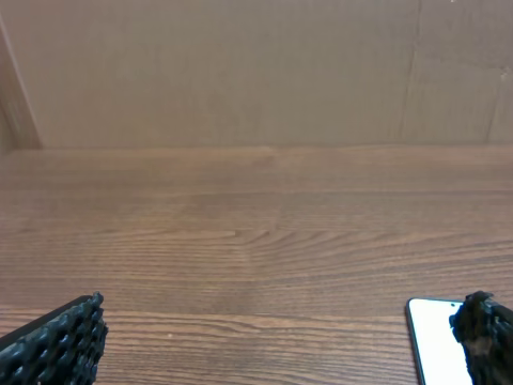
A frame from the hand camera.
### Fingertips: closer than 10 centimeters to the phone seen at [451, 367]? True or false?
True.

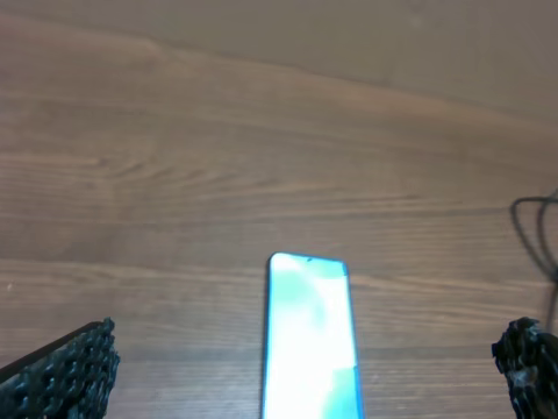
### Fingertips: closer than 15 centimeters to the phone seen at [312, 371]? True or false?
False.

